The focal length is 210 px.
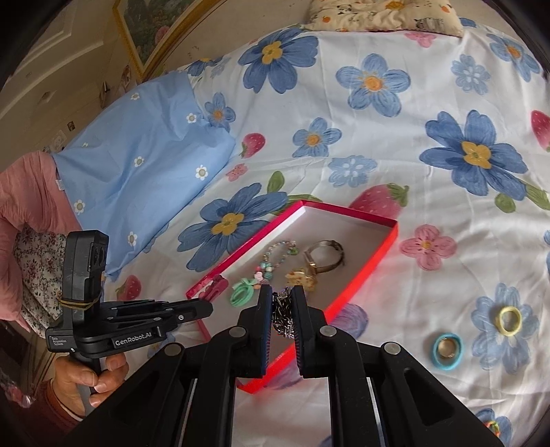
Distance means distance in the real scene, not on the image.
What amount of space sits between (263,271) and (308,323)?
251mm

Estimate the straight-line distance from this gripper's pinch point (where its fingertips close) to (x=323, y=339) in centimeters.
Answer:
6.2

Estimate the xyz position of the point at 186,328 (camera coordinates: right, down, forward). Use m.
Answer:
(-0.140, 0.140, 0.277)

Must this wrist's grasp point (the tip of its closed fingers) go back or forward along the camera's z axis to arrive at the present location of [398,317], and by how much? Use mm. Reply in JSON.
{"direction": "forward", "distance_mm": 64}

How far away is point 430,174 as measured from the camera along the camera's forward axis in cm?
32.4

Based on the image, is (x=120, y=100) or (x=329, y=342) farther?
(x=120, y=100)

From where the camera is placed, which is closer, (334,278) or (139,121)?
(334,278)

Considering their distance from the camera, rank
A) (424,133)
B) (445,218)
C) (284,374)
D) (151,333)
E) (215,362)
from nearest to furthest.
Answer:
(215,362) → (151,333) → (284,374) → (445,218) → (424,133)

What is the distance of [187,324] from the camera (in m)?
0.285

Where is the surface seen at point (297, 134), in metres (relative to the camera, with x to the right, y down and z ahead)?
(0.053, -0.294, 0.564)

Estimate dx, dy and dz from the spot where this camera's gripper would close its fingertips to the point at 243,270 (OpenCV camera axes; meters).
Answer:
(-0.063, 0.024, 0.232)

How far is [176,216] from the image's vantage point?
2.039 ft

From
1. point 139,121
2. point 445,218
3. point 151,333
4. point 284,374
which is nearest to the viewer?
point 151,333

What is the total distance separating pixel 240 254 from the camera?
1.233ft

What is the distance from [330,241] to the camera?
31.7 cm

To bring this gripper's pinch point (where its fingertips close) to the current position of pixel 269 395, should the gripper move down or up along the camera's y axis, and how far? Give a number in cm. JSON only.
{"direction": "down", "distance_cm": 12.9}

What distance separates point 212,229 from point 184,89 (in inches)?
27.14

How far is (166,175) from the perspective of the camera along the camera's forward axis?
61.2 centimetres

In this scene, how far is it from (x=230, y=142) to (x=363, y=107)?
0.490 m

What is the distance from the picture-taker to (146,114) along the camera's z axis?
0.646 m

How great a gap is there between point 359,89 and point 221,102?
49.9 cm

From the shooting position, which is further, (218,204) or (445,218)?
(218,204)

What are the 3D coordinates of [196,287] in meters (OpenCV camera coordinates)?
(-0.142, 0.091, 0.340)

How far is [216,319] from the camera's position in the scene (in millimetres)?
291

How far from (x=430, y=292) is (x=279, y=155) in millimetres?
531

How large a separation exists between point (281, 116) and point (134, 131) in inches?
23.10

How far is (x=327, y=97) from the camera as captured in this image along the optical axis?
1.492 feet
